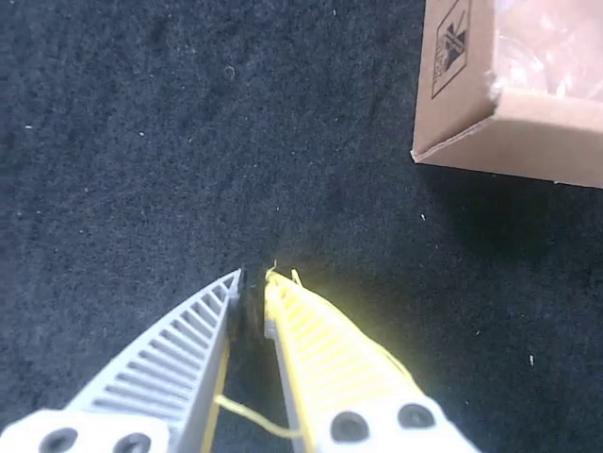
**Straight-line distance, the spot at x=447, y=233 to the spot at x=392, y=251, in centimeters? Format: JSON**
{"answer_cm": 1.9}

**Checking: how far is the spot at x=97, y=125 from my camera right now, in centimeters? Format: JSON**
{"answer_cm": 13.9}

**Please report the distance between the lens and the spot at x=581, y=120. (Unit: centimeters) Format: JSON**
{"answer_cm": 9.6}

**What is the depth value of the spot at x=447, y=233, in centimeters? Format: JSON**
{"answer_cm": 14.3}

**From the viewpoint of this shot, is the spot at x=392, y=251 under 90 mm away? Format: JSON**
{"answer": false}

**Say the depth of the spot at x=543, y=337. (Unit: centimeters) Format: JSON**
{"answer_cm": 14.1}

